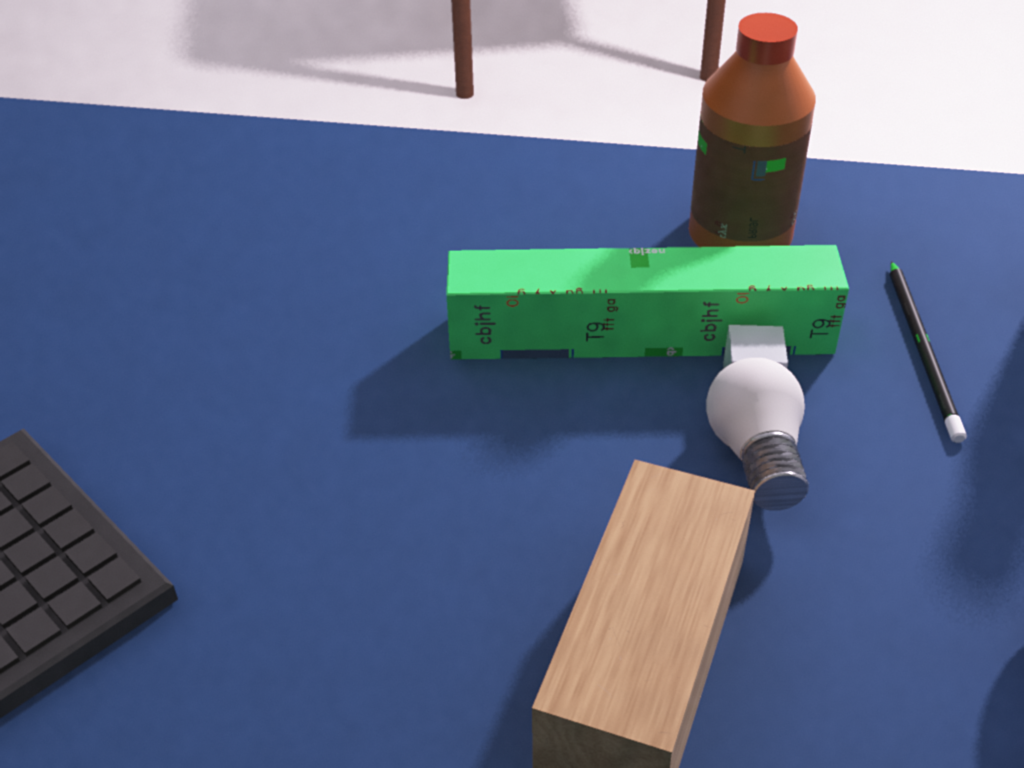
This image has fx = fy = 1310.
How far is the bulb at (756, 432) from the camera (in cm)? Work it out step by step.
Actual size ≈ 7.1 cm
Opposite edges: (752, 358), (761, 507)
Size in the image = √((761 - 752)² + (507 - 358)²) = 149 px
Distance = focal length · actual size / size in the image = 1310 · 7.1 / 149 = 62.4 cm
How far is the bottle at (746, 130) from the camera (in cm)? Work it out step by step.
Actual size ≈ 5.7 cm
Opposite edges: (699, 125), (809, 137)
Size in the image = √((809 - 699)² + (137 - 125)²) = 111 px
Distance = focal length · actual size / size in the image = 1310 · 5.7 / 111 = 67.3 cm
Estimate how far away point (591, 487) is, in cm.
61.0
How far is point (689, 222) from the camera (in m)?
0.746
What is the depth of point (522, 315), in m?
0.652
